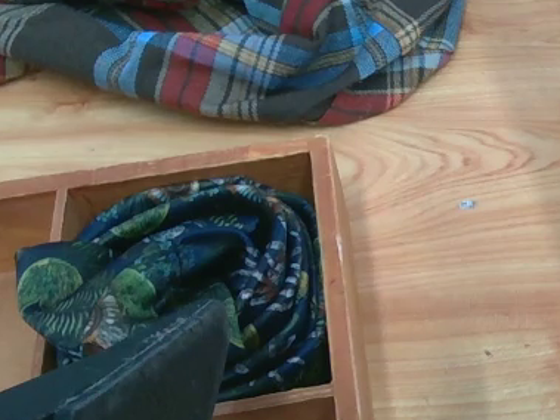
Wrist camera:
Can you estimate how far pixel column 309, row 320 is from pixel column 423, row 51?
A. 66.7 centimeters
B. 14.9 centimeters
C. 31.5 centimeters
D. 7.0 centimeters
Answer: B.
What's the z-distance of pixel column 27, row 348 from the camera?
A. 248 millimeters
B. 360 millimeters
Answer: A.
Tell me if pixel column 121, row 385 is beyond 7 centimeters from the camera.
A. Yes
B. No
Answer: A.
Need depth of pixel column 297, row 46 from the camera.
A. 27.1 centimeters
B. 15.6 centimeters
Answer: A.
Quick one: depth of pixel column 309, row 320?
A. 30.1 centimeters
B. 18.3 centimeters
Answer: B.
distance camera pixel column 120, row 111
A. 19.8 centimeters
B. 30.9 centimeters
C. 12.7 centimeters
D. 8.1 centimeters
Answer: B.
